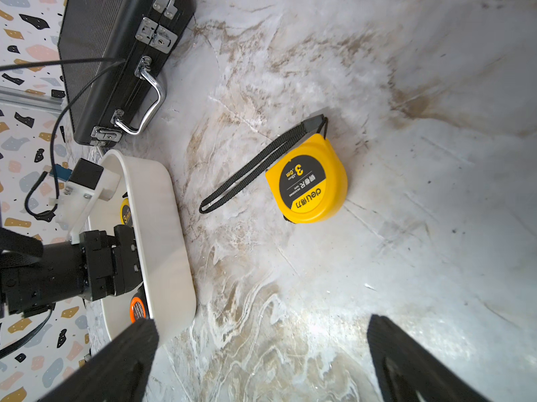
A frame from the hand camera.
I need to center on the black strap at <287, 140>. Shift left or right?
Right
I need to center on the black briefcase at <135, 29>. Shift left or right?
Left
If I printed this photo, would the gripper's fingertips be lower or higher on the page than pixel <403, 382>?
Higher
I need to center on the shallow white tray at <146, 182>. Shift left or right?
Left
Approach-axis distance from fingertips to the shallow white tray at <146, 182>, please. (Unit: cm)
About 19.1 cm
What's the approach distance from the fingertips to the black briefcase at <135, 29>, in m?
About 0.246 m
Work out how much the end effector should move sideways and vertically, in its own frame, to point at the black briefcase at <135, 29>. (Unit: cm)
Left 14.8 cm, then up 13.4 cm
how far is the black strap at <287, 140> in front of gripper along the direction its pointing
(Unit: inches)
About 5.3 in
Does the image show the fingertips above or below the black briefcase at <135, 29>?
Below
